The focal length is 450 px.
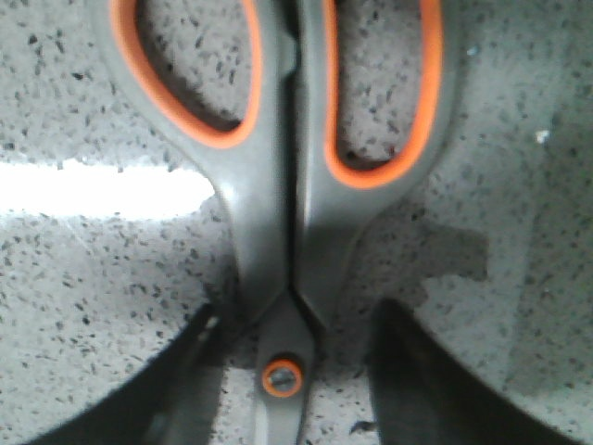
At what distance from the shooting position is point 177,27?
106 millimetres

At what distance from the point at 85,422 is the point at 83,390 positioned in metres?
0.07

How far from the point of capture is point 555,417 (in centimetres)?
13.4

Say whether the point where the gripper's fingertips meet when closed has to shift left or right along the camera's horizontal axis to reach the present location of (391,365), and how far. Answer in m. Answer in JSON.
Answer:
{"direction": "right", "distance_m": 0.018}

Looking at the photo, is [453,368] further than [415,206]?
No

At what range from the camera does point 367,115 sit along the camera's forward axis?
0.11 m

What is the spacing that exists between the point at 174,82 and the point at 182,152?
17 millimetres

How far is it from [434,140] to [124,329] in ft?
0.32

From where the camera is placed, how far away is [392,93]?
4.31 inches

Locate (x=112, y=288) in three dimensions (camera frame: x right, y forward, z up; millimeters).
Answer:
(-51, 124, -21)

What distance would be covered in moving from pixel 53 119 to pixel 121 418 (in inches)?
3.06

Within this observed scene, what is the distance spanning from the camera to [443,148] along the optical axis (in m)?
0.11

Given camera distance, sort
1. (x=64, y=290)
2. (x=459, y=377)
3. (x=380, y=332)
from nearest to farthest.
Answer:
(x=459, y=377)
(x=380, y=332)
(x=64, y=290)

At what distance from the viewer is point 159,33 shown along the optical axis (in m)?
0.11

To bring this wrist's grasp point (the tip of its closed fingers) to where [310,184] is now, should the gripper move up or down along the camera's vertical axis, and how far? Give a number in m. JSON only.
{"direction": "up", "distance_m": 0.038}

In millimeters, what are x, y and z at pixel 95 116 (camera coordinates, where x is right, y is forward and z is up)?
(-50, 112, 24)

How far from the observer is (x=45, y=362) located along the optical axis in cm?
13.0

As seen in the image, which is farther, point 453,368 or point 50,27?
point 50,27

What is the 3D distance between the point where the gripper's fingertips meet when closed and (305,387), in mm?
17

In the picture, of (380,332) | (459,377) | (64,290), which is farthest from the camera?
(64,290)

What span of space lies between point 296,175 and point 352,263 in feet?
0.10

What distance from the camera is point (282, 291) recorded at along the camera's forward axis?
115 millimetres

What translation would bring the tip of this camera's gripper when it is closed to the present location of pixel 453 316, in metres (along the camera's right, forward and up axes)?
(0.042, 0.009, 0.003)

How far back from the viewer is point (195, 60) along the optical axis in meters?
0.11

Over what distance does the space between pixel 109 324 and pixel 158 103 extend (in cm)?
6.4

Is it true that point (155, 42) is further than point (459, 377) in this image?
Yes

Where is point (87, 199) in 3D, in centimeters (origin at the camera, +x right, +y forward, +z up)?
(-5.5, 11.8, 0.3)
